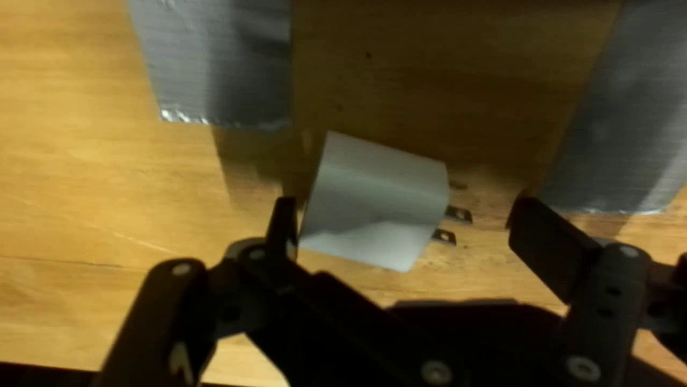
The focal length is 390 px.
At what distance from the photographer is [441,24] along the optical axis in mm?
111

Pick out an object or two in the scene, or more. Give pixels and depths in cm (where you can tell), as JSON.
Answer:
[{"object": "prongs", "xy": [454, 213]}, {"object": "wooden table", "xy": [80, 188], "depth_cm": 17.3}]

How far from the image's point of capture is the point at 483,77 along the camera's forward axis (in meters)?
0.12

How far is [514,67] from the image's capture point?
118 mm

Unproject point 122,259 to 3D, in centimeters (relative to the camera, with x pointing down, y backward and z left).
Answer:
(3.4, -20.7, 11.7)

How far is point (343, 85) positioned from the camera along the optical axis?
5.01 inches

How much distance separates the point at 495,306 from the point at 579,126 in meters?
0.07

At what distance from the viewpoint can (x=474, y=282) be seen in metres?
0.20

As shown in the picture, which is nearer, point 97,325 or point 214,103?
point 214,103

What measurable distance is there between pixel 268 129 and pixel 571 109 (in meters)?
0.10

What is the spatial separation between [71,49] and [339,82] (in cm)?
8.8

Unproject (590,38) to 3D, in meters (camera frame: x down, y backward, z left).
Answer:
(-0.044, -0.111, -0.069)

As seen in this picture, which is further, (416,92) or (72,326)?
(72,326)

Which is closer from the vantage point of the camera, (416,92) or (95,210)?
(416,92)

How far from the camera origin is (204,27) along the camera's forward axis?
0.12 metres

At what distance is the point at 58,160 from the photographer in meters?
0.16

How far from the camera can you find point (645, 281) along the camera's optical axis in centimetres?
10.3

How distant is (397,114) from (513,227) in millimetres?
72
